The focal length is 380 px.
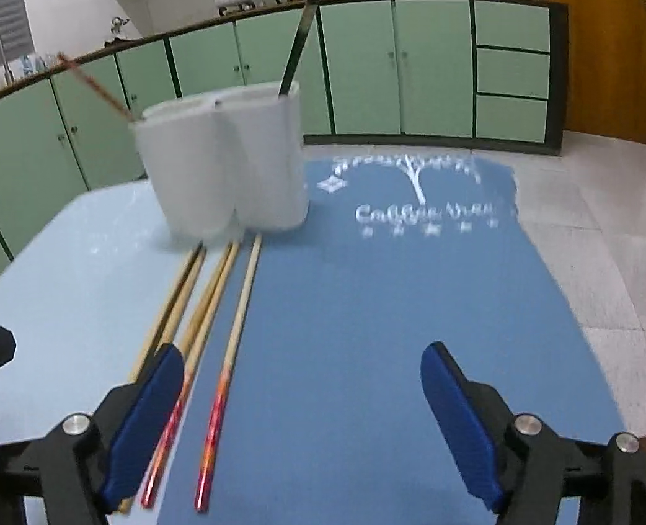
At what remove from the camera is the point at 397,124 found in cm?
181.2

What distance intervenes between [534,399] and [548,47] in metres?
1.798

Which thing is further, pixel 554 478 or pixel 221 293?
pixel 221 293

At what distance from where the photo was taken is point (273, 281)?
28.9cm

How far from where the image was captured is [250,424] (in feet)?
0.629

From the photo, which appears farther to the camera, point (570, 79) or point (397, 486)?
point (570, 79)

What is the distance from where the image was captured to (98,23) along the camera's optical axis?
1820 millimetres

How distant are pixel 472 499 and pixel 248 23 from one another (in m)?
2.082

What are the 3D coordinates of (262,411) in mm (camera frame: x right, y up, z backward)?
(-33, -83, -199)

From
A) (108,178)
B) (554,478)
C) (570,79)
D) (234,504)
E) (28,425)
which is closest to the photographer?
(554,478)

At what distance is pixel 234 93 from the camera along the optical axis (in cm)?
32.5

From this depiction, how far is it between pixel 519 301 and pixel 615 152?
2.211 meters

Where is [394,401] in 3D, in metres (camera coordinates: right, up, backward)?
(0.039, -0.075, -0.195)

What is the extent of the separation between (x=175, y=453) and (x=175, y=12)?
9.661ft

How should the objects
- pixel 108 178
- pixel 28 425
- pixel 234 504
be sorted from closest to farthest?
1. pixel 234 504
2. pixel 28 425
3. pixel 108 178

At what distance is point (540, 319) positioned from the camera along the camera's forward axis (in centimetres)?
22.6

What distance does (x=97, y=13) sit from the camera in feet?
5.833

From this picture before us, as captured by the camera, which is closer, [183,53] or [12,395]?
[12,395]

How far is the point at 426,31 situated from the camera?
147.0 centimetres

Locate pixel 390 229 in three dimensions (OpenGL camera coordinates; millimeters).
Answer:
(59, 28, -327)

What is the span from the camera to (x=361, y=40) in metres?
1.589

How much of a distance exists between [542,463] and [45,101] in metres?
1.778

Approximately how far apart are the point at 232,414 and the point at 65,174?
1.640 meters
